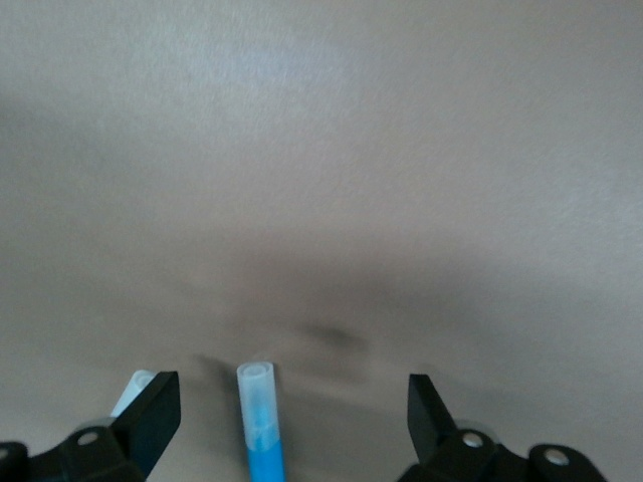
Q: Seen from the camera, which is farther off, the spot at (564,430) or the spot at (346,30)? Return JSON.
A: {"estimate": "spot at (564,430)"}
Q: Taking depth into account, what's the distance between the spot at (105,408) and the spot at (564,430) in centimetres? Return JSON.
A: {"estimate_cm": 20.7}
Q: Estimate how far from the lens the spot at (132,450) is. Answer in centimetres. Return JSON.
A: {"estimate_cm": 11.3}
